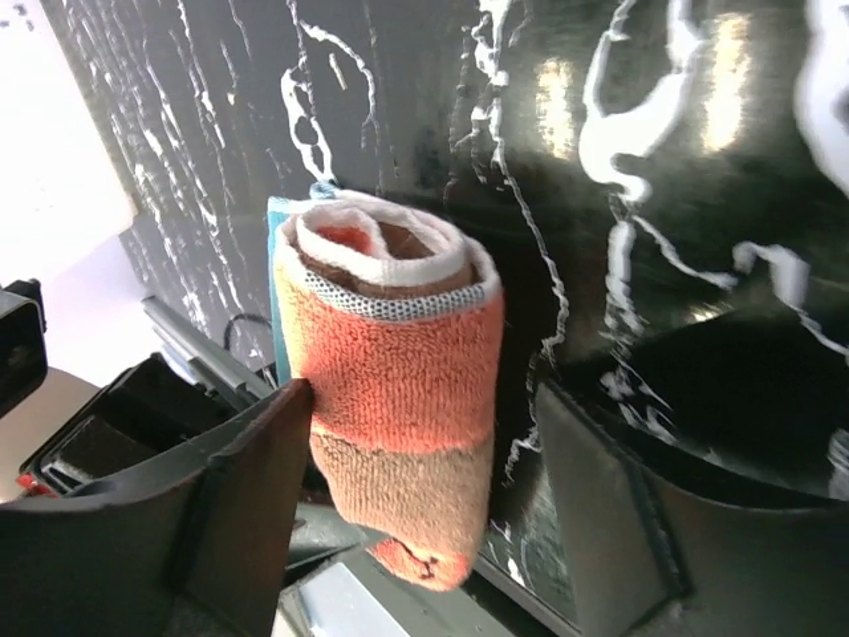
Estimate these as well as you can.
* **lateral move to align with the rust-brown towel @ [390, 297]:** 0.8 cm to the left
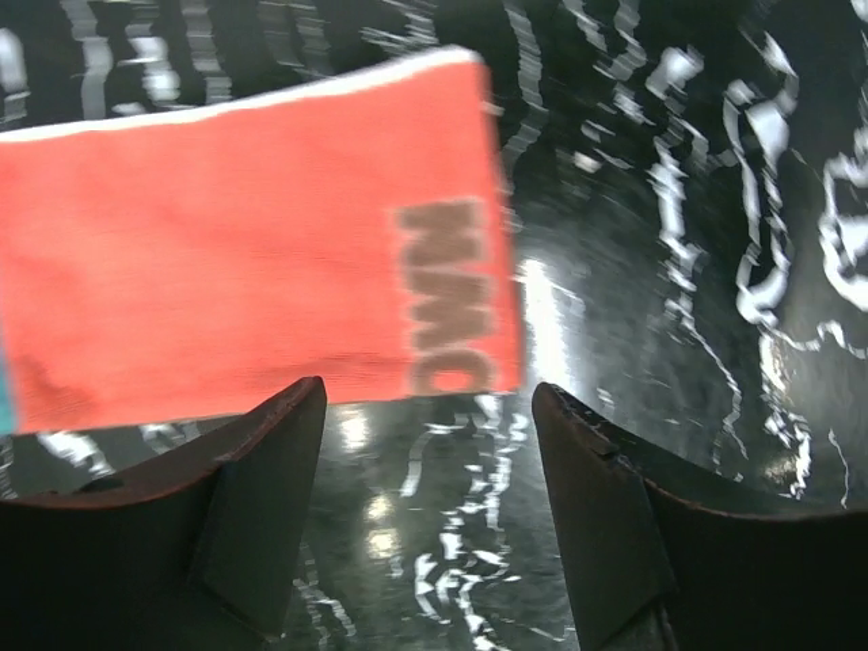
* **lateral move to align with the rust-brown towel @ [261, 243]:** 7.5 cm to the left
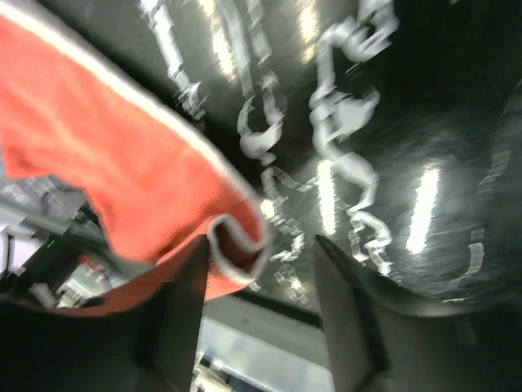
* **lateral move to align with the rust-brown towel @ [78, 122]:** 10.8 cm to the left
